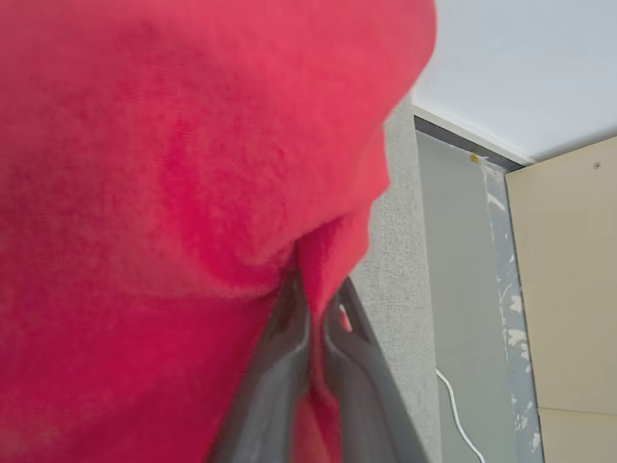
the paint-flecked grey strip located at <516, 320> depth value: 0.884 meters
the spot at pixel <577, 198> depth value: 0.866 meters
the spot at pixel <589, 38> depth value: 0.596 meters
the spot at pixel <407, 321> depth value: 0.219 meters
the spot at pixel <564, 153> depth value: 0.914 meters
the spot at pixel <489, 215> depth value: 0.919 meters
